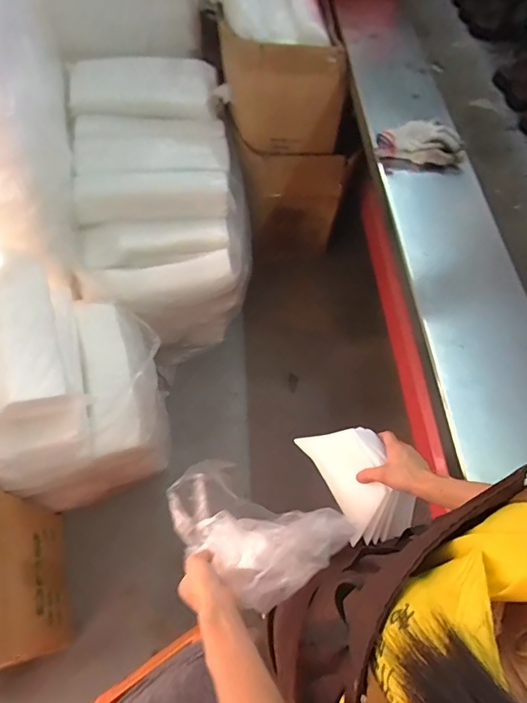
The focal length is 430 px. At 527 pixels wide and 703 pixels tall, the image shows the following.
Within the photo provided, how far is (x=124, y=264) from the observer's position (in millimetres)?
1319

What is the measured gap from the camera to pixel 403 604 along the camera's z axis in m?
0.28

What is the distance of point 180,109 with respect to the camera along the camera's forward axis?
1343 mm

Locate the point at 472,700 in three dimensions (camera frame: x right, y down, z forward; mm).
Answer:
(89, 149, 185)

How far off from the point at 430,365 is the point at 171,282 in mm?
813

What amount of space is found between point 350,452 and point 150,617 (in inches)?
35.62

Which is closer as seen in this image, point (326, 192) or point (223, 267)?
point (223, 267)

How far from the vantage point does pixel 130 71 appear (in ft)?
4.30

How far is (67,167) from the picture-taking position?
1.21m

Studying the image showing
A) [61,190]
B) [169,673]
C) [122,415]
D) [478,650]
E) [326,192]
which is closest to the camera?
[478,650]

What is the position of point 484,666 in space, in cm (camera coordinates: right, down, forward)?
(10.2, 14.6, 20.1)

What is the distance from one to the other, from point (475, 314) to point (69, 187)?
1098 millimetres

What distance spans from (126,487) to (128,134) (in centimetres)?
105.0

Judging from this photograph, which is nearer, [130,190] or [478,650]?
[478,650]

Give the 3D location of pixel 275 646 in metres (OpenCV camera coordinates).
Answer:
(0.017, 0.411, 0.606)

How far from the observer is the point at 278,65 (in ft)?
3.90

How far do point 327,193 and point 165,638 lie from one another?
4.603 ft

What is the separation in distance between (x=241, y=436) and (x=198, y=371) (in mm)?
257

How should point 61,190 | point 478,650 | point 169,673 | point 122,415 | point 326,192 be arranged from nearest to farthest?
1. point 478,650
2. point 169,673
3. point 122,415
4. point 61,190
5. point 326,192

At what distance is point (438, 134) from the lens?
997mm

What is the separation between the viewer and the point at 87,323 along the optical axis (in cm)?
113.9

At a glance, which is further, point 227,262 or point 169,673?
point 227,262

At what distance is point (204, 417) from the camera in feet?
4.66
